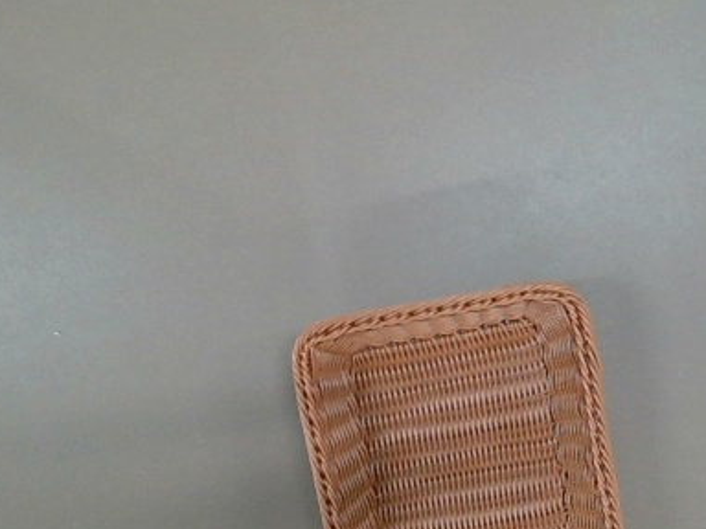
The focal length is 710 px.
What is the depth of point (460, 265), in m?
0.620
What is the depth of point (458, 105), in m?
0.604
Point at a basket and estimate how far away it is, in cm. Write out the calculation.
Location: (451, 412)
Edge pixels: (324, 522), (612, 472)
Apparent span = sqrt((612 - 324)**2 + (522 - 472)**2) = 292 px
Real span ~ 23.9 cm
Distance = focal length * real span / apparent span = 710 * 23.9 / 292 = 58.1 cm
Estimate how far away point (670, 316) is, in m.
0.619
